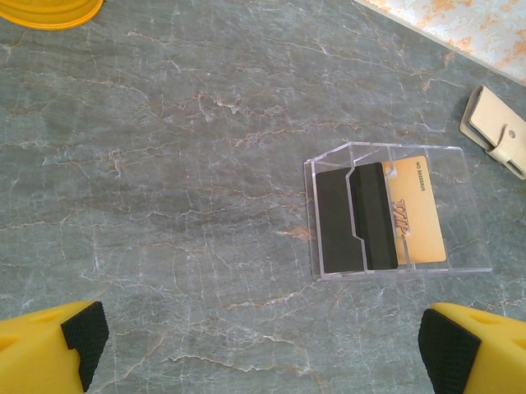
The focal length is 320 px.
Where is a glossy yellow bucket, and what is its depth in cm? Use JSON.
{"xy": [35, 14], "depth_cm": 24.2}
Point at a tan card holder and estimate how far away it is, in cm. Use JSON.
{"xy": [488, 122], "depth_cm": 37.1}
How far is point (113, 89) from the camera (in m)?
0.256
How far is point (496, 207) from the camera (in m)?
0.355
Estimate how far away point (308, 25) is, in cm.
35.2
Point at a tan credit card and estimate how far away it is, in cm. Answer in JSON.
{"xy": [415, 213], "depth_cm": 25.1}
